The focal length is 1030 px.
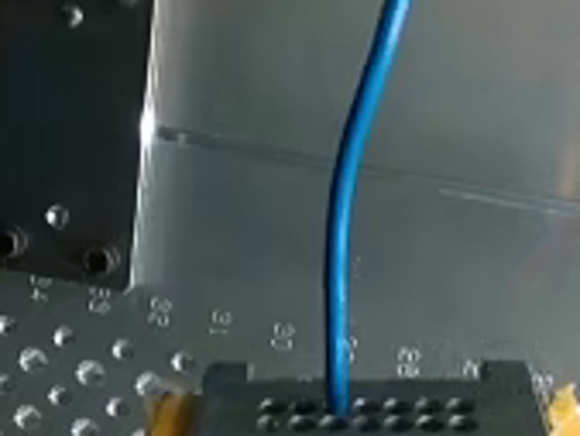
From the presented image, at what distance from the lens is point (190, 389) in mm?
326

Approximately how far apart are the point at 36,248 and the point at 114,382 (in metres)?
0.05

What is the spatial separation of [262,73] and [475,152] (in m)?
0.07

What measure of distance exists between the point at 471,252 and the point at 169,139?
0.10 metres

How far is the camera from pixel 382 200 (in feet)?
0.99

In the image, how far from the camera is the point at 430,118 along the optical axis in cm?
29.4

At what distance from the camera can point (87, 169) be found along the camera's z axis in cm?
31.6

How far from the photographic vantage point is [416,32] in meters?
0.29

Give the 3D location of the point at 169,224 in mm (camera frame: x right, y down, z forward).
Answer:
(-37, 2, 318)

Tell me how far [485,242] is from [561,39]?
0.196ft

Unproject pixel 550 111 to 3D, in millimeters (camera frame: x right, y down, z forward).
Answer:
(72, -29, 285)

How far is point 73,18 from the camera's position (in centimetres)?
30.7

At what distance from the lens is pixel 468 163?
0.29 m

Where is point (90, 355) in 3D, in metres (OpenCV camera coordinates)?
(-0.064, 0.044, 0.333)

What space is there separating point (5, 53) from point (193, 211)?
7.2 cm

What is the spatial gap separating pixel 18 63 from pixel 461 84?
13.1cm

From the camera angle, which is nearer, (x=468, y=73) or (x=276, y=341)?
(x=468, y=73)

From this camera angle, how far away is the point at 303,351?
0.32 m

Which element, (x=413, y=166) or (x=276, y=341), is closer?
(x=413, y=166)

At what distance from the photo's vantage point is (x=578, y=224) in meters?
0.29
